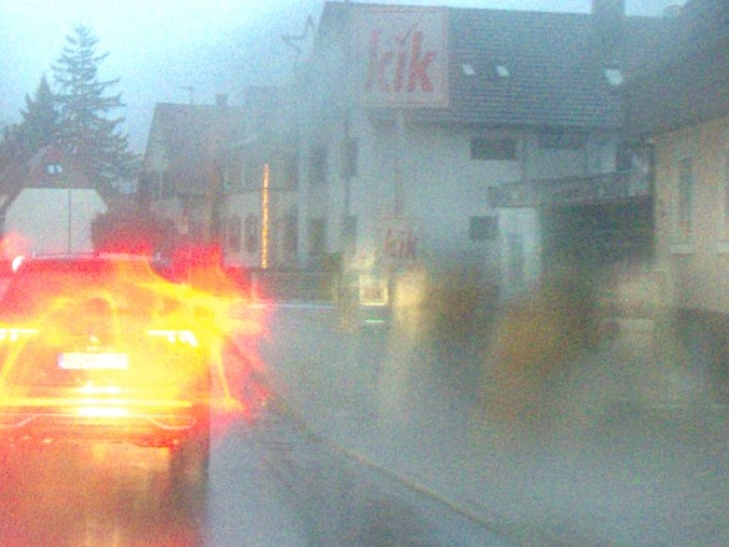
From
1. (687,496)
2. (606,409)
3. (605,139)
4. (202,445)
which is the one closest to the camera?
(687,496)

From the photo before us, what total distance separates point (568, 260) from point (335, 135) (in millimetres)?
17689

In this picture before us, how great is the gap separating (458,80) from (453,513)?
2597 centimetres

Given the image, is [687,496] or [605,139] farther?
[605,139]

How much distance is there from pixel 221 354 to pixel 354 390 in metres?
8.76

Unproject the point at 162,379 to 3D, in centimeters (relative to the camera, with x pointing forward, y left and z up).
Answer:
(1239, 144, -72)

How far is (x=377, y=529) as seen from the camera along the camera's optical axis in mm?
36762

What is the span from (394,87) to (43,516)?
25.1 m

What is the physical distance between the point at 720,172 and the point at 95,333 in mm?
14140

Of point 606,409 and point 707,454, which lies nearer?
point 707,454

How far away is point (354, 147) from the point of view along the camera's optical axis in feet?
222

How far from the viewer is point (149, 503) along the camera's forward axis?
1224 cm

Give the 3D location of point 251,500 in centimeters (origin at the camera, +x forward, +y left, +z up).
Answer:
(1224, 80, -152)

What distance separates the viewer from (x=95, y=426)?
1228 centimetres

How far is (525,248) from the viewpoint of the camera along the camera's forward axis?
5474 cm

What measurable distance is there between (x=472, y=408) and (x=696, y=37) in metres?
8.04

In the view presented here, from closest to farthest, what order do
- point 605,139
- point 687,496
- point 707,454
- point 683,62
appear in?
1. point 687,496
2. point 707,454
3. point 683,62
4. point 605,139

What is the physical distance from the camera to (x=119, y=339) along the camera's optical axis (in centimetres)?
1240

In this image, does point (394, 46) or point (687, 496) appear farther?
point (394, 46)

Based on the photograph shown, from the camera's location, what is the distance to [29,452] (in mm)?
12253

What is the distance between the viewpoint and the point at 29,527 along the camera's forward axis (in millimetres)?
12232

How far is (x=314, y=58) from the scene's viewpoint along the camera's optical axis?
37.6 metres

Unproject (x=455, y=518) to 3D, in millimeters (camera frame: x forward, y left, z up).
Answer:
(10940, -563, -1454)
